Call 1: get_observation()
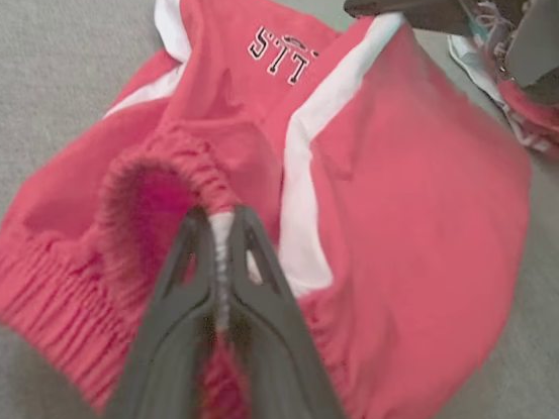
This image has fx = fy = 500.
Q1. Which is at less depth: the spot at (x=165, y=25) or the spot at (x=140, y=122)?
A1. spot at (x=140, y=122)

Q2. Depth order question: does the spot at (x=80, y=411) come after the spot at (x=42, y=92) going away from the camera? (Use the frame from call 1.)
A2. No

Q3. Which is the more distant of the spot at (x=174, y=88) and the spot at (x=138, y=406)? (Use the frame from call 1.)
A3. spot at (x=174, y=88)

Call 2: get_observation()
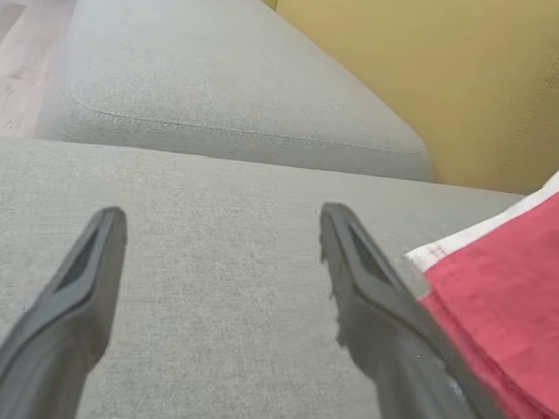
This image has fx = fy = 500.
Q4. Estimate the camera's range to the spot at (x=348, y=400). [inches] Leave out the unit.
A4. 9.9

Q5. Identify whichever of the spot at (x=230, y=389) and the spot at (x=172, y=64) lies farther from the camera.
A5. spot at (x=172, y=64)

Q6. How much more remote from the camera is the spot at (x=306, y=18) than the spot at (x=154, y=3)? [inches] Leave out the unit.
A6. 14.0

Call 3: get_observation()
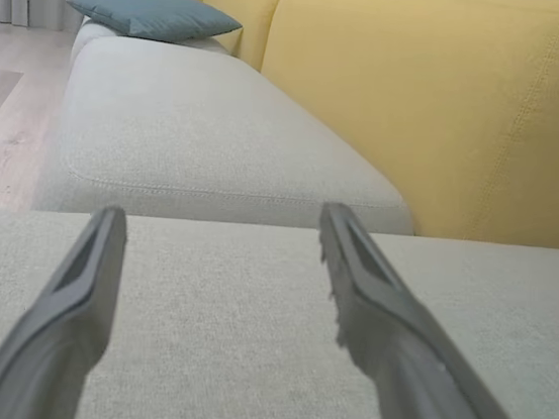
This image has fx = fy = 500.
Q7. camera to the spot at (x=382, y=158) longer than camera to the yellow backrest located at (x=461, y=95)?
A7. Yes

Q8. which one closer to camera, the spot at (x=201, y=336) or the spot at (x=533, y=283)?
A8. spot at (x=201, y=336)

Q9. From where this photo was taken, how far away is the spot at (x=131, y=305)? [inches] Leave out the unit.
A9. 13.4

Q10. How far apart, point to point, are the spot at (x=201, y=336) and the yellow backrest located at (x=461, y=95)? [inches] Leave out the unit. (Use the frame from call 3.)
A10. 24.6

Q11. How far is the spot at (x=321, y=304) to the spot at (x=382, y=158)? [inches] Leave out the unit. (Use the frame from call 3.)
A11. 24.1

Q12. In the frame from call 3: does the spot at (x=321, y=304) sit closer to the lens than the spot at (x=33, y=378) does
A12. No

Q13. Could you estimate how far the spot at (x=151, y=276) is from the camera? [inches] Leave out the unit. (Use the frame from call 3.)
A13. 14.9

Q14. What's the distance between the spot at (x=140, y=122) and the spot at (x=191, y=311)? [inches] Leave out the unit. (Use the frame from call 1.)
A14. 4.1

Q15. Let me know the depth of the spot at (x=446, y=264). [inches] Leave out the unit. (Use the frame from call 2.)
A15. 12.2

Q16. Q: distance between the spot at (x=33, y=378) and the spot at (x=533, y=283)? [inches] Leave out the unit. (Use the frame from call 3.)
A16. 21.4

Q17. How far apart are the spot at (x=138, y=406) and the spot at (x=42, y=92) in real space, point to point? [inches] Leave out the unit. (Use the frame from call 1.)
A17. 6.5

